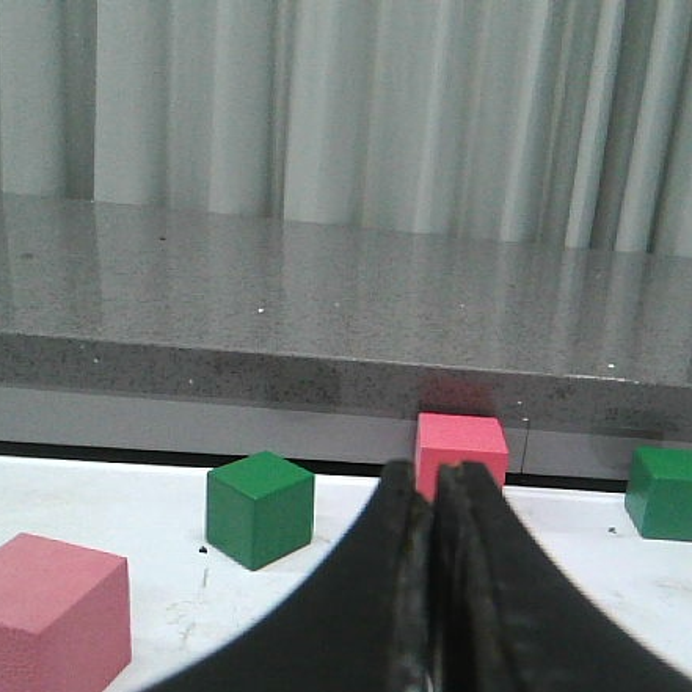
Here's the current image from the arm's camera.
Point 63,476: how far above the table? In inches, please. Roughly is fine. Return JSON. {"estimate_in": 0}
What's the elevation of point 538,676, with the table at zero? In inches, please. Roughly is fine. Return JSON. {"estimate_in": 9}
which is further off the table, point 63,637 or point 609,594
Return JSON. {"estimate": "point 63,637"}
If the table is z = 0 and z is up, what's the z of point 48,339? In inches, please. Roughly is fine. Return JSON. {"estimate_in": 4}
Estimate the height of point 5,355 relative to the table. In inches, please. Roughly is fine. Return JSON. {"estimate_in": 3}
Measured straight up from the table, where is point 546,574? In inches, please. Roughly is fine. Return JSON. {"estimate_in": 9}
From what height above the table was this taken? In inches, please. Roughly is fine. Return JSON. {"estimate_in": 11}
